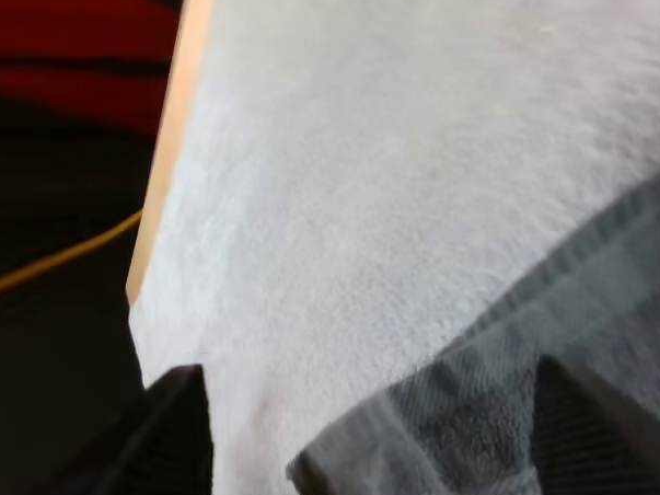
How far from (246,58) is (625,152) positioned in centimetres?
29.3

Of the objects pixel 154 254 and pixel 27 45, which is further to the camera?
pixel 27 45

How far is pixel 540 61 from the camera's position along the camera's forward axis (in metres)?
0.221

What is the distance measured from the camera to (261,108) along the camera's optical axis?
42.0 centimetres

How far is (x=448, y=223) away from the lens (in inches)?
10.47

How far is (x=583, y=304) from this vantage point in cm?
20.9

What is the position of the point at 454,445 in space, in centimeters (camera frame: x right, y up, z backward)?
(5.0, -7.9, -26.7)

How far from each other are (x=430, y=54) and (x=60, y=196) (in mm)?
843

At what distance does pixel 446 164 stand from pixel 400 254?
5.0 cm

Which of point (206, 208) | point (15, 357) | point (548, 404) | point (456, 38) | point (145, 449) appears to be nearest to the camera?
point (145, 449)

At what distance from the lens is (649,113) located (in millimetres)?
187

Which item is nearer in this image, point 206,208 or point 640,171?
point 640,171

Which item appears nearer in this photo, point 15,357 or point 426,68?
point 426,68

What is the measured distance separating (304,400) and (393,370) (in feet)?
0.320

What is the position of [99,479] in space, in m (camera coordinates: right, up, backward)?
(-0.027, -0.027, -0.078)

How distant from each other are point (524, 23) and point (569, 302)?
9.4 centimetres

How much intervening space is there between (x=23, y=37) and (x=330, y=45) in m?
0.890

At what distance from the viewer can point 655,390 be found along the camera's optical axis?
0.188 meters

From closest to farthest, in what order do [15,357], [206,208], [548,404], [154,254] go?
1. [548,404]
2. [206,208]
3. [154,254]
4. [15,357]

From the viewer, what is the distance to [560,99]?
214 mm

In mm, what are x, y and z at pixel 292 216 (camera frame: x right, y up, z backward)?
(-22, 18, -388)

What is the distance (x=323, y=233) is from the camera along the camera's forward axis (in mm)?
357

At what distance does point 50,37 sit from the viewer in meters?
1.079
